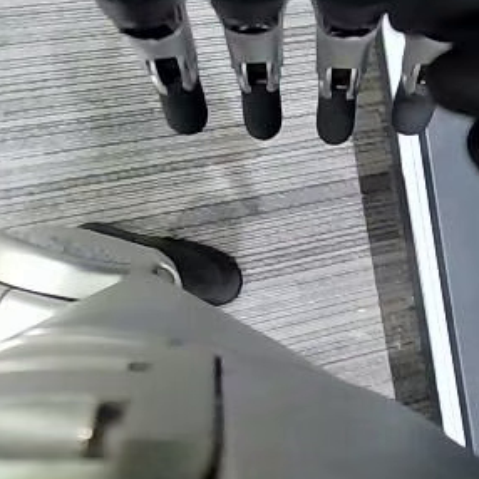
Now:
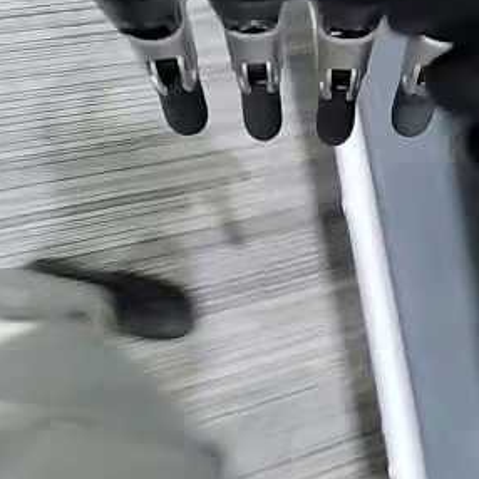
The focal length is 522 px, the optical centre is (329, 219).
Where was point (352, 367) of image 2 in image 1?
[392, 340]
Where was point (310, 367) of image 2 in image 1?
[351, 338]
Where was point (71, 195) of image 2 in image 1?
[119, 159]
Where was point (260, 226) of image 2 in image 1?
[303, 198]
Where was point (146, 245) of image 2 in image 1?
[194, 212]
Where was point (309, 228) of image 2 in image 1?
[353, 200]
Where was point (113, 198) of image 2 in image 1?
[160, 164]
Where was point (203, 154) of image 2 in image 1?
hidden
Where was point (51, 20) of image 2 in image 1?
out of view
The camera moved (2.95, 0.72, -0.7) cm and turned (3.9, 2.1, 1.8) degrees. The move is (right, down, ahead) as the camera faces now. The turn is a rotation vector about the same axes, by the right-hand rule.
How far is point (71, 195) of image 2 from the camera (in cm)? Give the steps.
Match in image 1: (119, 159)
Lens distortion: small
Corrected for the turn = (119, 159) rotated by (-3.9, -2.1, -1.8) degrees = (96, 201)
Disparity in x = 96 - 71 = 25 px
Pixels from centre = 96 - 329 = -233 px
Depth = (focal length × move right - pixels from centre × move ahead) / disparity = (522 × 2.95 - (-233) × (-0.7)) / 25 = (1539.9 - 163.1) / 25 = 1376.8 / 25 = 55.1 cm
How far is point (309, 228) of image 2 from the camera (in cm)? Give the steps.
Match in image 1: (353, 200)
Lens distortion: small
Corrected for the turn = (353, 200) rotated by (-3.9, -2.1, -1.8) degrees = (334, 235)
Disparity in x = 334 - 309 = 25 px
Pixels from centre = 334 - 329 = 5 px
Depth = (focal length × move right - pixels from centre × move ahead) / disparity = (522 × 2.95 - 5 × (-0.7)) / 25 = (1539.9 - (-3.5)) / 25 = 1543.4 / 25 = 61.7 cm
